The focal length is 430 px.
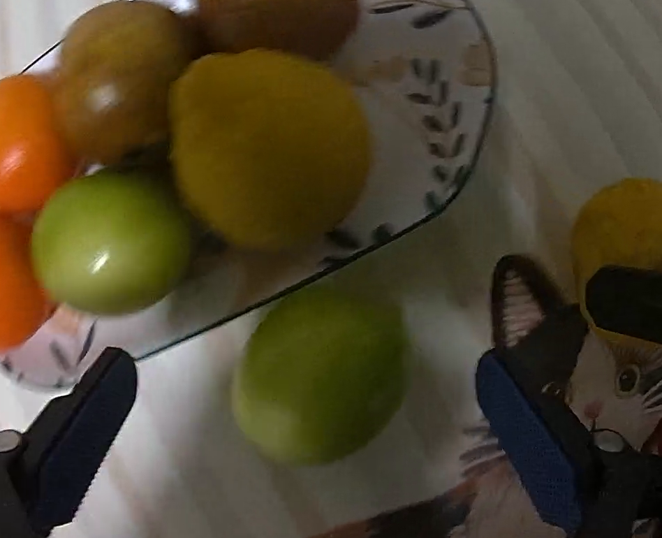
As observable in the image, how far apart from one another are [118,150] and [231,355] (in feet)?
0.302

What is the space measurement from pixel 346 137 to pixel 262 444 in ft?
0.316

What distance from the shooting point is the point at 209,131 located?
0.349ft

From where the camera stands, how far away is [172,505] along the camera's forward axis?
169mm

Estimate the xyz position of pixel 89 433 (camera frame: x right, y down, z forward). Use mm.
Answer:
(-52, 38, 79)

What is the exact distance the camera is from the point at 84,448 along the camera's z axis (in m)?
0.076

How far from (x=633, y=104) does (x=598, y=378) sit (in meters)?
0.130

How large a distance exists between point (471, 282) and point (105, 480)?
0.194 meters

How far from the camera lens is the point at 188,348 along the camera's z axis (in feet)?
0.568

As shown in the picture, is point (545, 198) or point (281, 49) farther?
point (545, 198)

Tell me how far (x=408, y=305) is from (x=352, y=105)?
82 millimetres

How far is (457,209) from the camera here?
0.167 meters

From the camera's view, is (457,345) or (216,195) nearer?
(216,195)

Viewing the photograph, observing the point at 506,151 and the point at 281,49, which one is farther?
the point at 506,151

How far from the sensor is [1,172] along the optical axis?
0.434 feet

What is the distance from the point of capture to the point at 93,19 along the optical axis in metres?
0.113

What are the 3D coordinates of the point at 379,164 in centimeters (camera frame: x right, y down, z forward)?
(1.9, -3.9, 15.9)

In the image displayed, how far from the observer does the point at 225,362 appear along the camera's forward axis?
17.1 cm

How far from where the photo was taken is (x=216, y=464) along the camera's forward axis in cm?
16.9

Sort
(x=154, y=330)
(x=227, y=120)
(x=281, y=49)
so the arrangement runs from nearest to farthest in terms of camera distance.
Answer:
(x=227, y=120) → (x=281, y=49) → (x=154, y=330)

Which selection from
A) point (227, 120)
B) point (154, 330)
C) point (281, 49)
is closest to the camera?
point (227, 120)

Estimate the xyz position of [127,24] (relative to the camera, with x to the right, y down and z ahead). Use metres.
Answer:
(-0.068, -0.081, 0.115)

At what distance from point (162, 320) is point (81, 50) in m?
0.105
